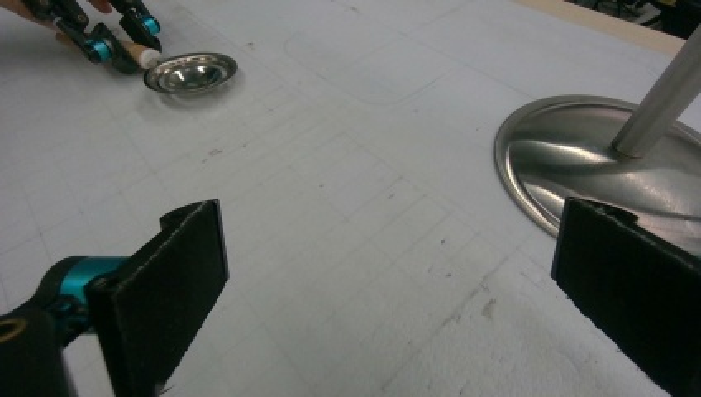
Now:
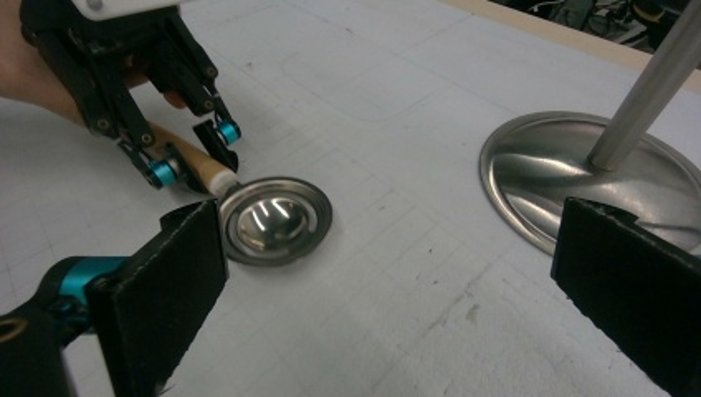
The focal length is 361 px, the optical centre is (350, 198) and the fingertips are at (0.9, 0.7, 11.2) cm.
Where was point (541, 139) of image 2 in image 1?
[561, 124]
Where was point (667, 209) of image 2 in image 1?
[697, 199]
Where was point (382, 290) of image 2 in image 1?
[392, 283]
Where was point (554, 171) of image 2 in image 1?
[575, 158]
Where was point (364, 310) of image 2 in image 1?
[373, 304]
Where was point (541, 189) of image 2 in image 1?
[561, 177]
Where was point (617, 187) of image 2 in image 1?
[644, 176]
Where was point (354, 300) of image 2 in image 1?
[362, 293]
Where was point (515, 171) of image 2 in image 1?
[533, 158]
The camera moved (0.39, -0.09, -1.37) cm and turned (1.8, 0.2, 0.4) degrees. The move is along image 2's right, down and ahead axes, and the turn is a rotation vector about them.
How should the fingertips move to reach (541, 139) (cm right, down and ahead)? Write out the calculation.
Same point in image 1: (561, 124)
Lens distortion: small
Corrected for the turn = (561, 124) rotated by (-1.8, -0.2, -0.4) degrees = (558, 134)
Disparity in x = 558 − 541 = 17 px
Pixels from centre = 558 − 350 = 208 px
Depth = (focal length × move right − pixels from centre × move ahead) / disparity = (361 × 0.39 − 208 × (-1.37)) / 17 = (140.79 − (-284.96)) / 17 = 425.75 / 17 = 25.0 cm
Right of the camera = (x − centre x) × depth / focal length = (541 − 350) × 25.0 / 361 = 13.2 cm
Down from the camera = (y − centre y) × depth / focal length = (139 − 198) × 25.0 / 361 = -4.1 cm
From the fingertips = (right, down, depth) − fingertips = (13.2, -4.1, 25.0) − (0.9, 0.7, 11.2) = (12.3, -4.8, 13.8) cm
Between the fingers? no
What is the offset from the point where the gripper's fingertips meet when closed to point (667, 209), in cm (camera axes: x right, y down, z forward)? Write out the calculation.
Same point in image 1: (697, 199)
Lens distortion: small
Corrected for the turn = (697, 199) rotated by (-1.8, -0.2, -0.4) degrees = (695, 208)
Disparity in x = 695 − 667 = 28 px
Pixels from centre = 695 − 350 = 345 px
Depth = (focal length × move right − pixels from centre × move ahead) / disparity = (361 × 0.39 − 345 × (-1.37)) / 28 = (140.79 − (-472.65)) / 28 = 613.44 / 28 = 21.9 cm
Right of the camera ≈ 19.5 cm
Down from the camera ≈ 0.7 cm
From the fingertips = (right, down, depth) − fingertips = (19.5, 0.7, 21.9) − (0.9, 0.7, 11.2) = (18.6, 0.0, 10.7) cm
Between the fingers? no
